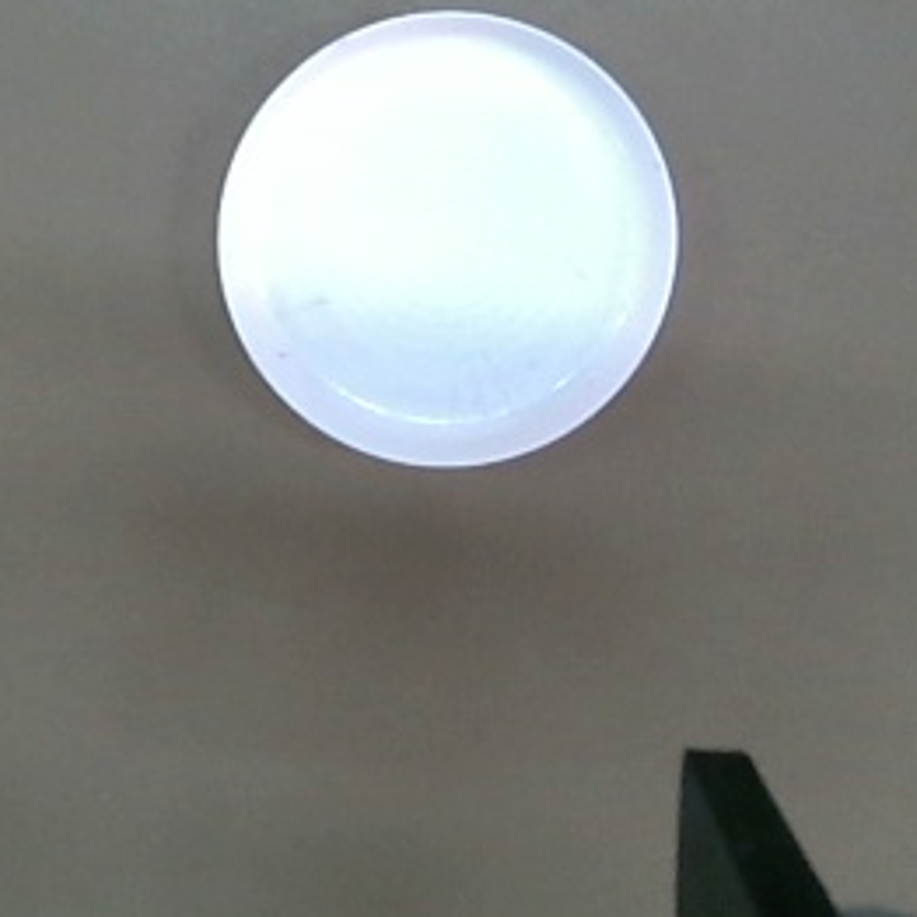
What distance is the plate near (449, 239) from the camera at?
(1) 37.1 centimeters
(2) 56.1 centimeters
2
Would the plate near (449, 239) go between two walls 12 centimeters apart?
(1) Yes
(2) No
2
